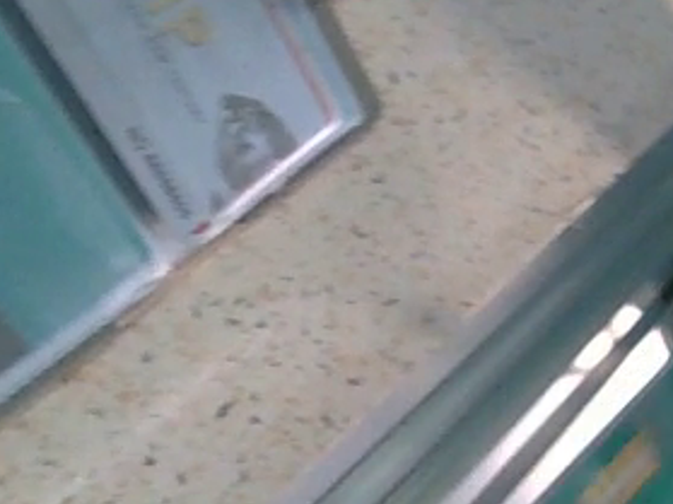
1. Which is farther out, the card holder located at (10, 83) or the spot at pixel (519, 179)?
the spot at pixel (519, 179)
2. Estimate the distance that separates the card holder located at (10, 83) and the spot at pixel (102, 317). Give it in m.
about 0.055 meters
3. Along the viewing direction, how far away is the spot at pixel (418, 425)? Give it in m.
about 0.291 meters
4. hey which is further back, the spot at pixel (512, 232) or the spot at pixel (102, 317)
the spot at pixel (512, 232)
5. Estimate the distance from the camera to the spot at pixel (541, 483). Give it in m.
about 0.324 meters
